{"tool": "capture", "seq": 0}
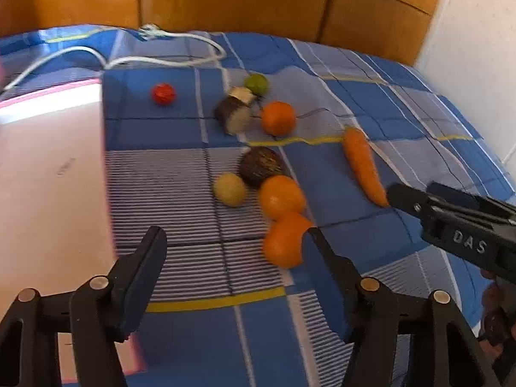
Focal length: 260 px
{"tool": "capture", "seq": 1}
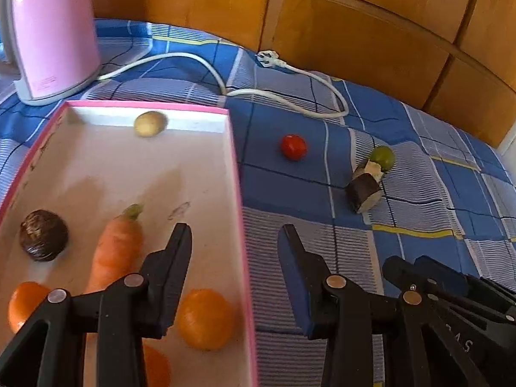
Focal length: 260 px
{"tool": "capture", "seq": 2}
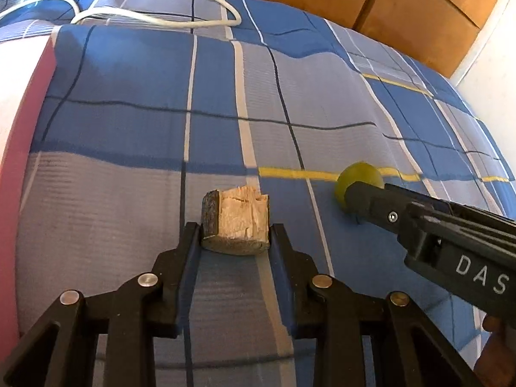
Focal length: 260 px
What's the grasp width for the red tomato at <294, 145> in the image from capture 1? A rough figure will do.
30 millimeters
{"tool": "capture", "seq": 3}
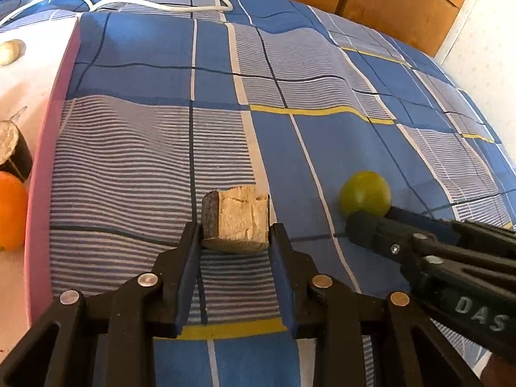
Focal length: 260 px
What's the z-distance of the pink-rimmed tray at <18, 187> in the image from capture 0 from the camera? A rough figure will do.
187 millimeters
